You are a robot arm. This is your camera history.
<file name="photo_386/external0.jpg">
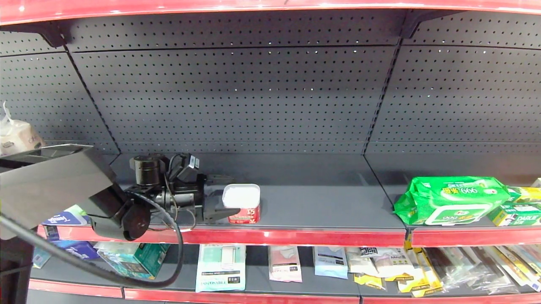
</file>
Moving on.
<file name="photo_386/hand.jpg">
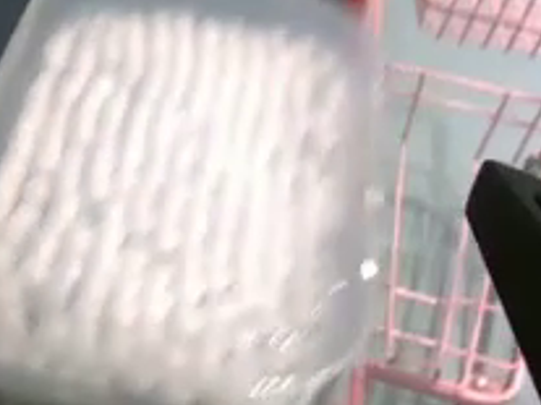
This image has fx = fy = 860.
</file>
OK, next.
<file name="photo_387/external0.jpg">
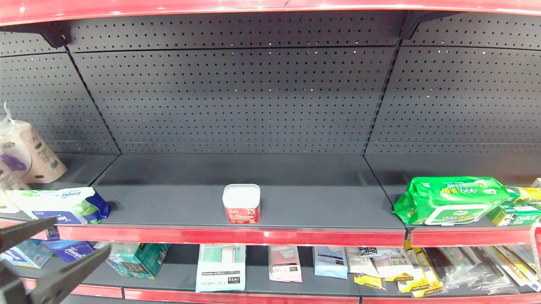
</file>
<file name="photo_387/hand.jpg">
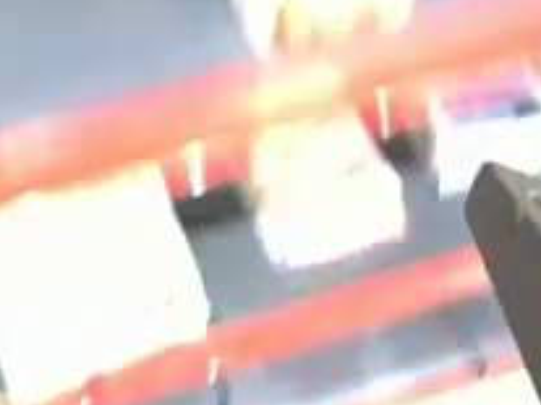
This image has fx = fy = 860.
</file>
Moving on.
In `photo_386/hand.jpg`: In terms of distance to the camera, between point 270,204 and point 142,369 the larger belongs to point 270,204.
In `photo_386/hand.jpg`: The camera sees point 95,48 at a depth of 13.4 cm.
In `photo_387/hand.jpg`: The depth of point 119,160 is 39.0 cm.
